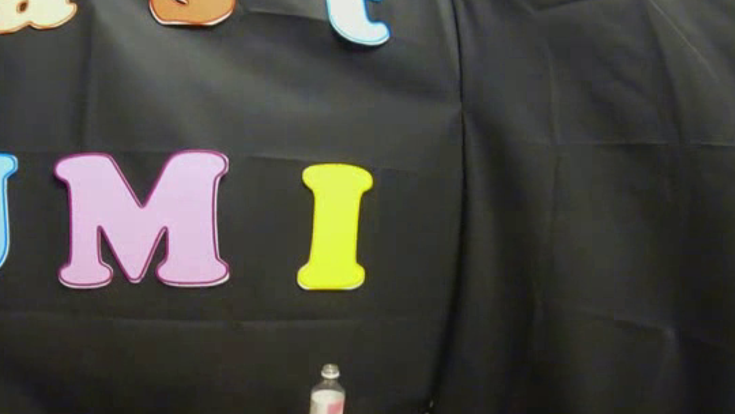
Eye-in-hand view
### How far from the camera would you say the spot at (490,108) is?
About 112.2 cm

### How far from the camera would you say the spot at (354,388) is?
About 96.6 cm

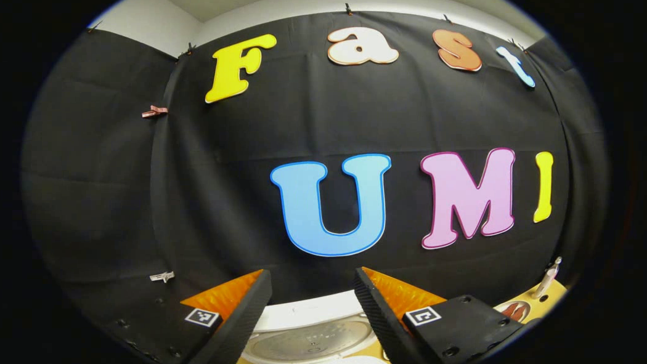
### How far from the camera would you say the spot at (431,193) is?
About 45.1 cm

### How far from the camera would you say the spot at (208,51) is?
About 57.9 cm

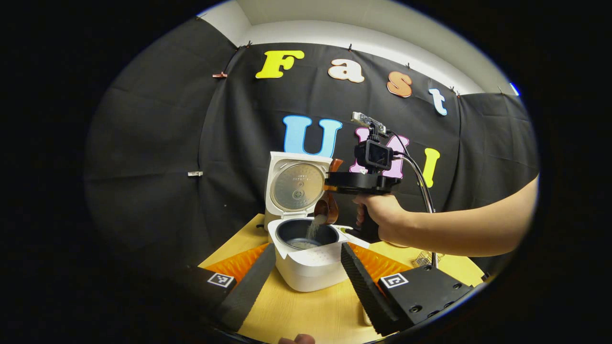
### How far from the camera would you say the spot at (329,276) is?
About 31.3 cm

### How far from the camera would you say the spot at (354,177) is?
About 26.0 cm

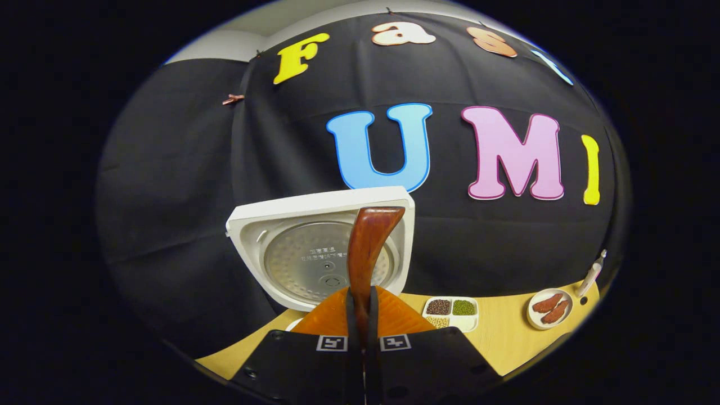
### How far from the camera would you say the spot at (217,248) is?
About 63.2 cm

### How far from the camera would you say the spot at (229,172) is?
About 57.2 cm

